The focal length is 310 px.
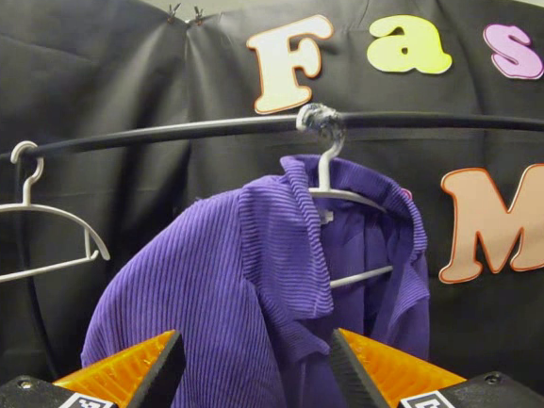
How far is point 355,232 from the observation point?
270 mm

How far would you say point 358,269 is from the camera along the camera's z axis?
0.27m

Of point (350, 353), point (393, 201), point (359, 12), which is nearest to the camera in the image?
point (350, 353)

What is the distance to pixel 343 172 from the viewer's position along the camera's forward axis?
26.4cm

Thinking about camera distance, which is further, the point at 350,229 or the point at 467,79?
the point at 467,79

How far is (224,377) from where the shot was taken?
154mm

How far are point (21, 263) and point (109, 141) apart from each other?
0.22 m

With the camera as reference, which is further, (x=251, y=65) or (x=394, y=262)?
(x=251, y=65)

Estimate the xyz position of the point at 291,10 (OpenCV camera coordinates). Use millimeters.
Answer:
(72, -692, 771)

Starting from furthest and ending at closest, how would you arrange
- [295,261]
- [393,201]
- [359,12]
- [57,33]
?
[359,12], [57,33], [393,201], [295,261]

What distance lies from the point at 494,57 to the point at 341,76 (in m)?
0.43

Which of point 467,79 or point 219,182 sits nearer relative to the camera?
point 467,79

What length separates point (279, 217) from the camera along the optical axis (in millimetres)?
187

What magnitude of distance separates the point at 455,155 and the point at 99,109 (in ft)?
2.69

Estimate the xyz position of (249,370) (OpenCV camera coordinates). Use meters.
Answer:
(-0.013, 0.118, 0.161)

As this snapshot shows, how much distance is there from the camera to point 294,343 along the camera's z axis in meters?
0.19

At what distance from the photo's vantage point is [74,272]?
0.52 m

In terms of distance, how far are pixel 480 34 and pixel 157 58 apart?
3.100 feet

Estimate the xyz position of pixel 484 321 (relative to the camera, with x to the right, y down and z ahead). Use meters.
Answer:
(0.507, 0.320, 0.534)

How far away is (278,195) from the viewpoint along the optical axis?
192mm

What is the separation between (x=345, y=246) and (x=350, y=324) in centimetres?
8.6

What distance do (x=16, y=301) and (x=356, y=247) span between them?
61.9cm

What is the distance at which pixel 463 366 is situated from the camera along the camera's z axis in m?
0.54
